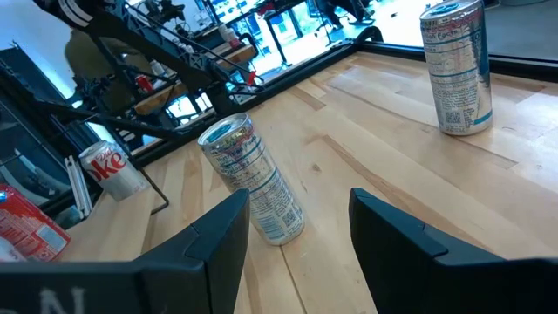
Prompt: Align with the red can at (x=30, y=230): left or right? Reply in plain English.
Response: To bring the tool in line with the red can at (x=30, y=230), nudge it left.

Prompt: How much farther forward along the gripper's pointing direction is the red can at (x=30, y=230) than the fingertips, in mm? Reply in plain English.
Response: The approach-axis offset between the TCP and the red can at (x=30, y=230) is 208 mm.

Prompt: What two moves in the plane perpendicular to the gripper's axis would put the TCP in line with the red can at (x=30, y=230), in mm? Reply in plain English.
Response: The alignment correction needed for the red can at (x=30, y=230) in the gripper frame is 332 mm to the left and 160 mm down.

